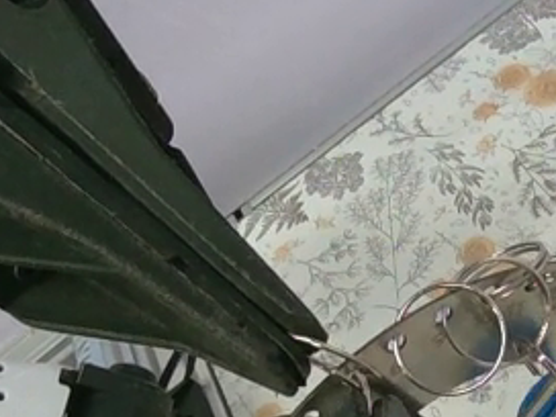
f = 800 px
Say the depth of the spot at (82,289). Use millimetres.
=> 178mm
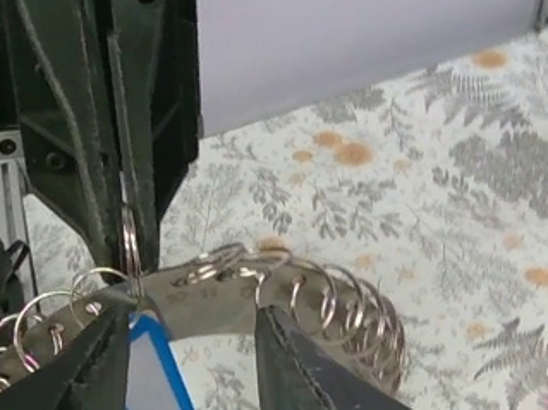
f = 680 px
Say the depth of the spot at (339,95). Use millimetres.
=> 842mm
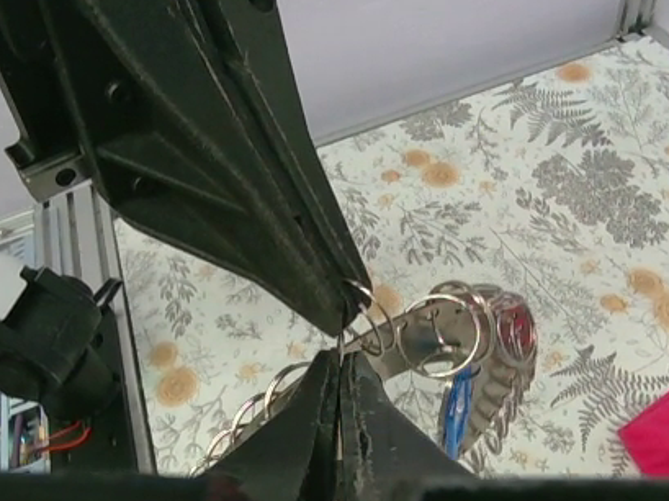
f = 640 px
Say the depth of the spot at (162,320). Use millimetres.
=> 630mm
